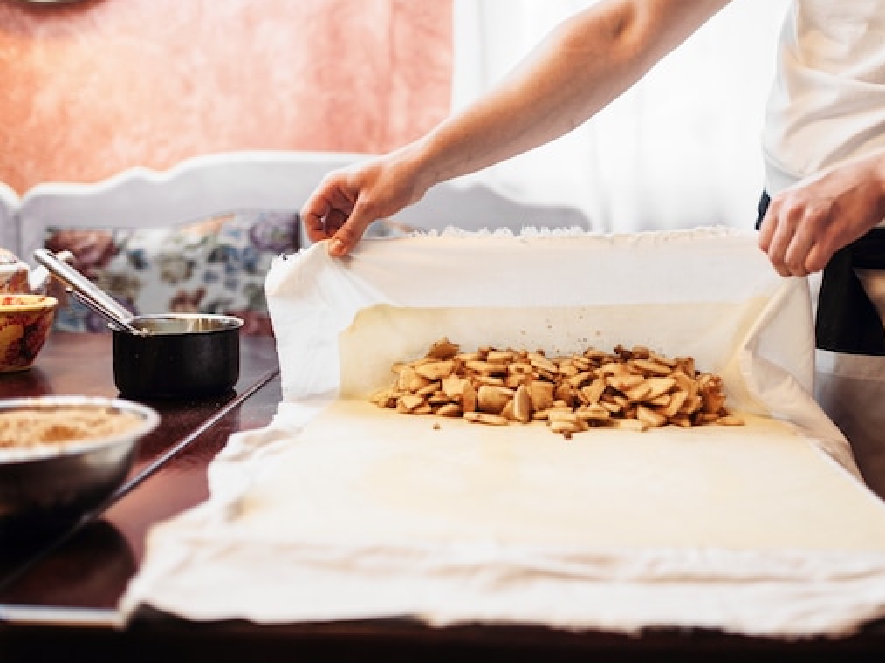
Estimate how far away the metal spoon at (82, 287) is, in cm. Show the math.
Edge pixels: (34, 251), (143, 334)
Real size parallel to the image plane ≈ 18.7 cm
Size in the image = √((143 − 34)² + (334 − 251)²) = 137 px
Focal length ≈ 910 px
Depth = focal length × real size / size in the image = 910 × 18.7 / 137 = 124.2 cm
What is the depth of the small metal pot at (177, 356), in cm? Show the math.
Edge pixels: (112, 356), (240, 356)
Real size parallel to the image plane ≈ 16.8 cm
Size in the image = 240 − 112 = 128 px
Depth = focal length × real size / size in the image = 910 × 16.8 / 128 = 119.4 cm
